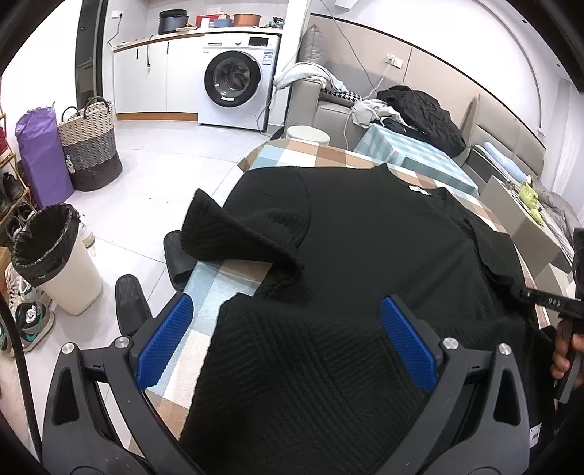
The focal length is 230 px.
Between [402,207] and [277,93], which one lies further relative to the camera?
[277,93]

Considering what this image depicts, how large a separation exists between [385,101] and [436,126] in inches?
20.01

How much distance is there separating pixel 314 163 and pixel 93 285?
933 millimetres

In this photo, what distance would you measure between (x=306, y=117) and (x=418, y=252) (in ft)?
5.229

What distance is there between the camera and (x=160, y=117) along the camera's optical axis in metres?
2.152

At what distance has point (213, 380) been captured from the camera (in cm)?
14.6

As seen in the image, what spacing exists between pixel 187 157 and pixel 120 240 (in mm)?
915

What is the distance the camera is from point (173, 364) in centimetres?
17.4

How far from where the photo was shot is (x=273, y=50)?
1511 mm

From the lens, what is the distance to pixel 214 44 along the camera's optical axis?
4.953ft

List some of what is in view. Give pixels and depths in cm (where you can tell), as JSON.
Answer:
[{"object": "black slipper", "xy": [175, 261], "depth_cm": 82.1}, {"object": "woven two-tone laundry basket", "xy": [89, 146]}, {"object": "grey sofa", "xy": [329, 106], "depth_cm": 159.9}, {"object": "white front-loading washing machine", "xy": [237, 84], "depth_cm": 181.0}, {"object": "purple bag", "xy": [40, 154]}, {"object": "black liner", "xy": [55, 263]}]

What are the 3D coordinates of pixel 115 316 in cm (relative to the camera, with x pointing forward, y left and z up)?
(64.2, 64.9, -32.4)

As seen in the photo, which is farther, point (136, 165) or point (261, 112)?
point (261, 112)

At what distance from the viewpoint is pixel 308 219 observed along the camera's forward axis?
328 mm

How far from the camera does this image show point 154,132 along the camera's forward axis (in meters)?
1.904

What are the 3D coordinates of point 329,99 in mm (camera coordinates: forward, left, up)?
(1637, -380, 1111)

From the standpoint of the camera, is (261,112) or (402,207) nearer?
(402,207)

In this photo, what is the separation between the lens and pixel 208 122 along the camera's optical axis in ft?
6.805
